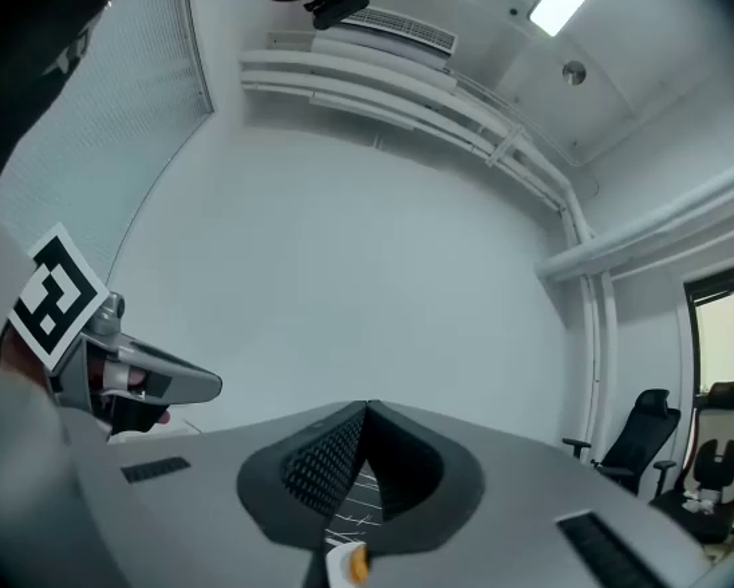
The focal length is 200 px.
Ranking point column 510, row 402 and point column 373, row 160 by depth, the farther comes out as point column 373, row 160.
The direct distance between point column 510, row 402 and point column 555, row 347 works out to seven hundred twenty-three millimetres.
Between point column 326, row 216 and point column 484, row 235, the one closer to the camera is point column 326, row 216.
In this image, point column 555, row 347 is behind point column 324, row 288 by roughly two hundred seventy-seven millimetres.
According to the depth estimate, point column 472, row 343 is one thousand one hundred fifty-seven millimetres from the camera.
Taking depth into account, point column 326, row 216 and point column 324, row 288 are four hundred fifty-nine millimetres apart.
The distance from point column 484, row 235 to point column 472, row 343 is eight hundred fifty-six millimetres.
